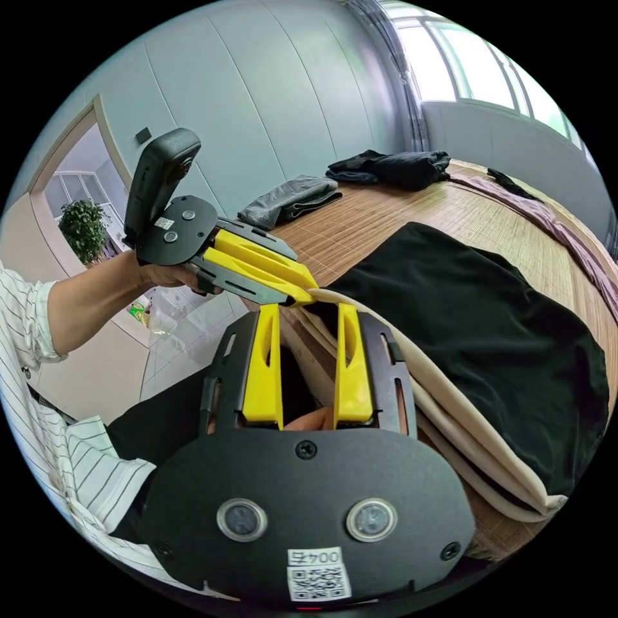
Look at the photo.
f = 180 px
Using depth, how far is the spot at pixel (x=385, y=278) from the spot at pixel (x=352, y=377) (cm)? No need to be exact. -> The distance is about 21 centimeters.
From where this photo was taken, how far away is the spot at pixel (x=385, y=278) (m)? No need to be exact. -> 0.24 meters or so.
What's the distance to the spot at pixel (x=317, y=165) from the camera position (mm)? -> Roughly 1293 millimeters from the viewpoint.
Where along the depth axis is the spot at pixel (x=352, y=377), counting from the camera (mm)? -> Roughly 71 millimeters.
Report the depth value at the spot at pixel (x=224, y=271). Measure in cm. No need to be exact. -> It's 14 centimeters away.
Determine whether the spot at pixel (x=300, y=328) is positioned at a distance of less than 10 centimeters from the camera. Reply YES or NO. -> NO
